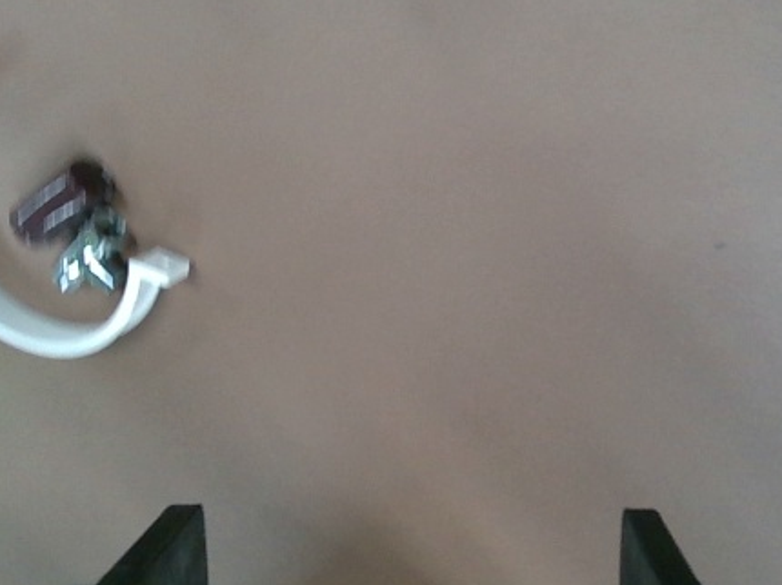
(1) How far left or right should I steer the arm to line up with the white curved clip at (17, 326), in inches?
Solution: left 11.0
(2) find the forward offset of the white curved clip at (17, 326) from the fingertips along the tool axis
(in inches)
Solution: 11.7
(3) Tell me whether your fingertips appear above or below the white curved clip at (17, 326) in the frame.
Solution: below
